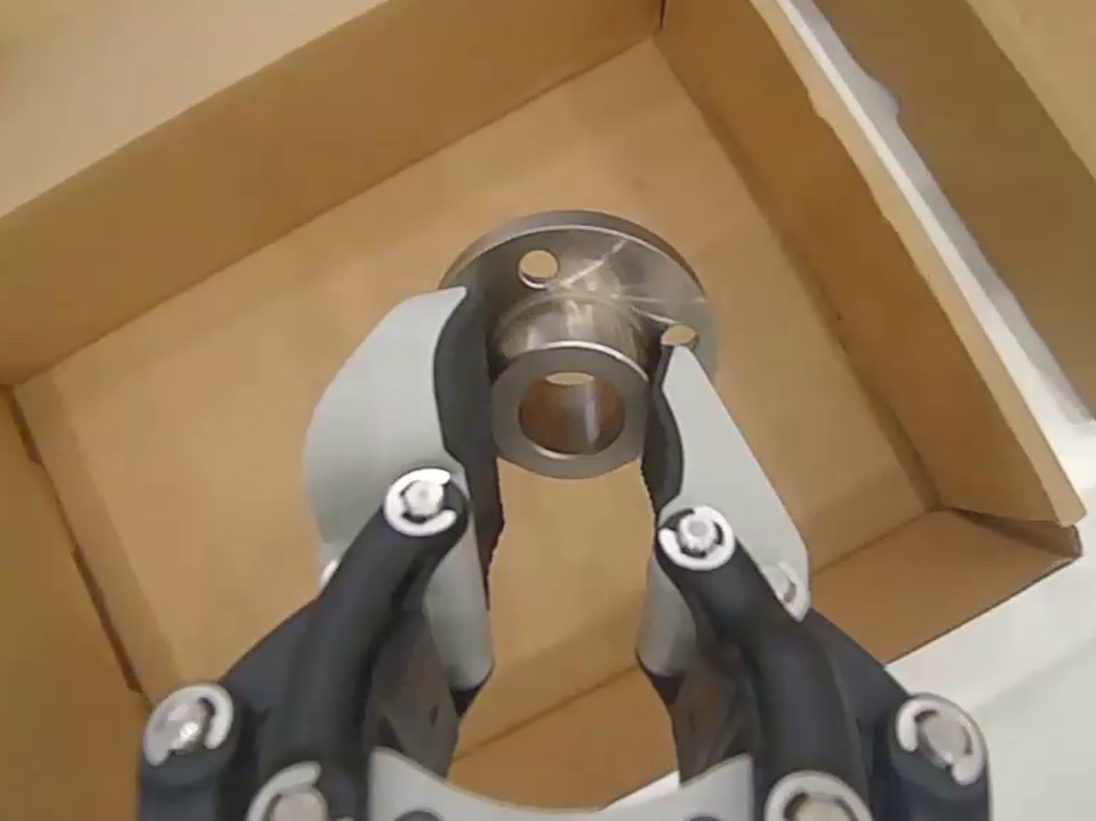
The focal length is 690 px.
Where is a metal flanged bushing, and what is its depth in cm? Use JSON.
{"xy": [586, 296], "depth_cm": 11.6}
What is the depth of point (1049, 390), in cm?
24.0
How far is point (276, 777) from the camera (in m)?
0.060
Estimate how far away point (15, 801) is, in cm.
19.7
